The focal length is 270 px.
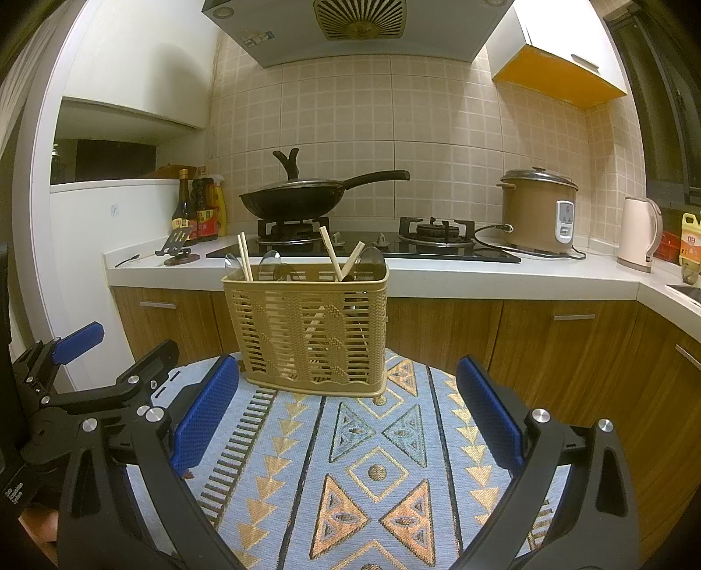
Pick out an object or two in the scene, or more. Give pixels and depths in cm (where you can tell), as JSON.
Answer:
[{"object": "pale kettle", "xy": [639, 235]}, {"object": "patterned blue cloth", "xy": [377, 474], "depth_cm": 20.1}, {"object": "tan slotted plastic utensil basket", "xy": [309, 327], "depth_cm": 28.3}, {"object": "rice cooker", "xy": [536, 211], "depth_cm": 61.8}]

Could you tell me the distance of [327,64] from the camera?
0.83 metres

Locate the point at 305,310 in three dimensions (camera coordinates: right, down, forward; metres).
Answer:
(-0.045, 0.026, 0.276)

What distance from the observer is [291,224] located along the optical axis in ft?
2.49

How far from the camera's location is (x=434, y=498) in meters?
0.17

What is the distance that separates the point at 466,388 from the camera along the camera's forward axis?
0.10m

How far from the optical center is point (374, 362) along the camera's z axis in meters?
0.29

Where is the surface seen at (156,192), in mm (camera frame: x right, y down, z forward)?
(-680, -325, 730)

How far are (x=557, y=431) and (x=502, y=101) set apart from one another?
1237mm

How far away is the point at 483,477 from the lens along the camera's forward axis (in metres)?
0.18

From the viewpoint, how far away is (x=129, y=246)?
2.052 feet

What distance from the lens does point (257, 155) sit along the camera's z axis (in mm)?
989

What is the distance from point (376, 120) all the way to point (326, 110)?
20.3 cm

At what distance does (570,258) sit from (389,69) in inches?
37.35

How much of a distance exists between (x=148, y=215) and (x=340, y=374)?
860mm

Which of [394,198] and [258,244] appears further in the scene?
[394,198]

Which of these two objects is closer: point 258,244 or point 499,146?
point 258,244

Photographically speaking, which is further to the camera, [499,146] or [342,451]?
[499,146]
